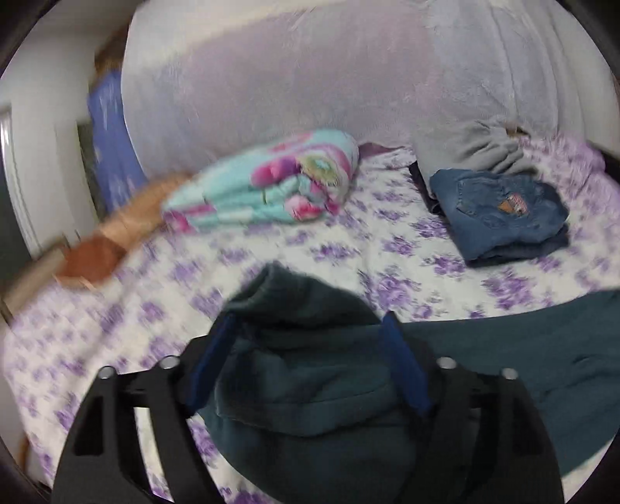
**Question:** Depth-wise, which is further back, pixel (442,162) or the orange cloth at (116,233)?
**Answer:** orange cloth at (116,233)

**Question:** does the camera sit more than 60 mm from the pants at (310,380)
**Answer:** yes

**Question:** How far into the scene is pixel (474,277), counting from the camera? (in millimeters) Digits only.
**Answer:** 226

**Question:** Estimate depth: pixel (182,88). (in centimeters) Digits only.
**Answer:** 63.0

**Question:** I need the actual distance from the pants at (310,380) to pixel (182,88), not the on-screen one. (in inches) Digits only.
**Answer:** 38.2

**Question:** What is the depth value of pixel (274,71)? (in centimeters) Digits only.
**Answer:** 59.9

